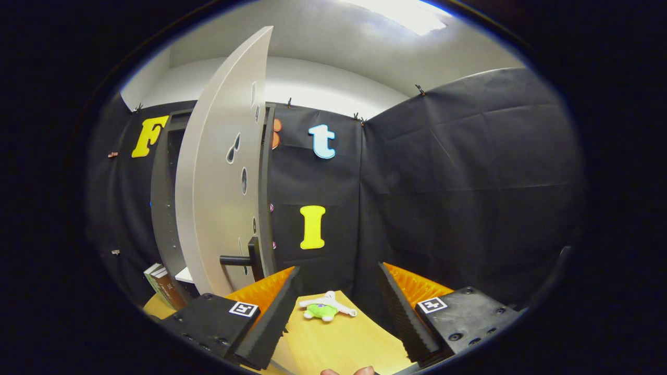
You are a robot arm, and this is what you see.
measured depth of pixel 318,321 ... 15.3 inches.
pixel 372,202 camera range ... 44.1 inches.
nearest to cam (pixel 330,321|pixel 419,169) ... Pixel 330,321.
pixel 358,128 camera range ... 47.1 inches.
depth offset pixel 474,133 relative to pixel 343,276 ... -27.2 inches.
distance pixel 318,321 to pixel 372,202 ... 34.7 inches.
